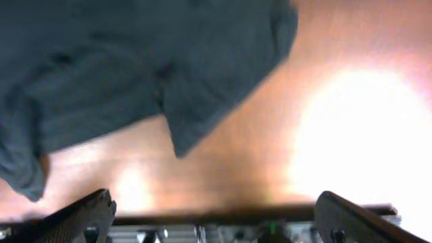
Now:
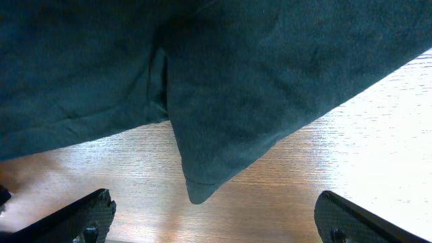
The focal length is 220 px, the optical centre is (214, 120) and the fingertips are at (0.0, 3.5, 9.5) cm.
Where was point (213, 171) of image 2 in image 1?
[187, 138]
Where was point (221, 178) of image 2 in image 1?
[192, 143]
